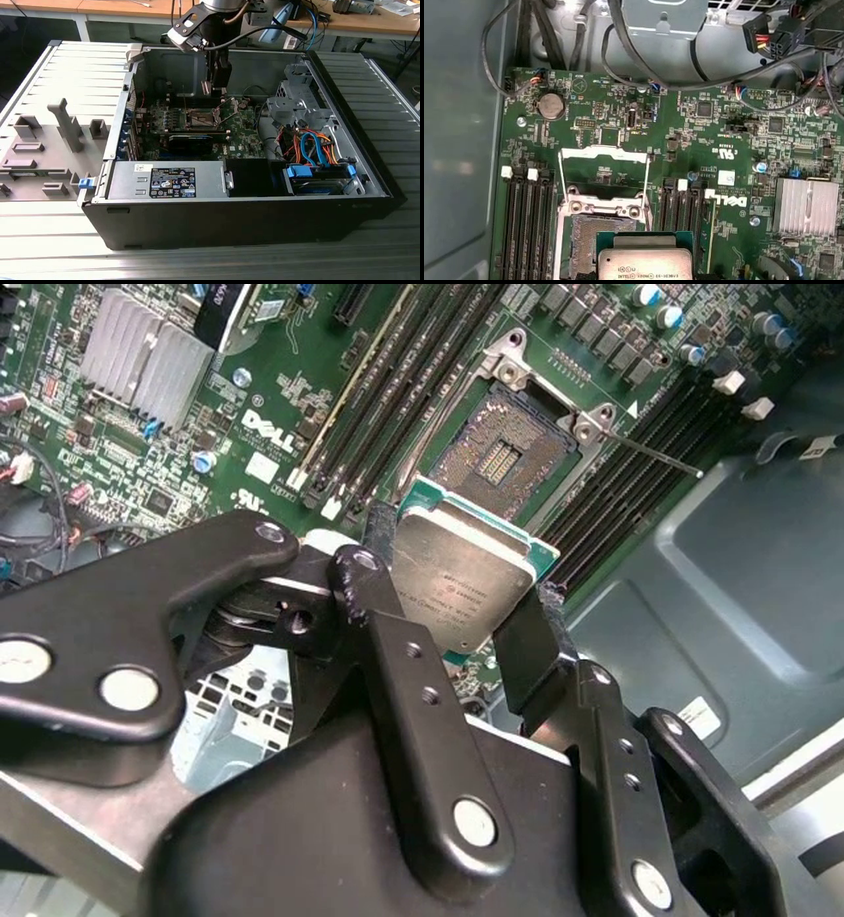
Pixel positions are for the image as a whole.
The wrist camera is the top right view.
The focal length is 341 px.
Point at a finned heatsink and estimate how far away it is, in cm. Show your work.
Pixel: (804, 203)
Edges: (775, 206), (837, 210)
Span in pixels = sqrt((837 - 775)^2 + (210 - 206)^2) = 62 px
Real span ≈ 4.7 cm
Distance from the camera = focal length * real span / span in pixels = 341 * 4.7 / 62 = 25.9 cm
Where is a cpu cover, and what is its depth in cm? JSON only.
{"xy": [604, 153], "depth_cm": 27.4}
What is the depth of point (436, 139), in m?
0.190
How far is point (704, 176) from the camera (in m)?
0.274
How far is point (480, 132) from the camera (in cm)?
24.5
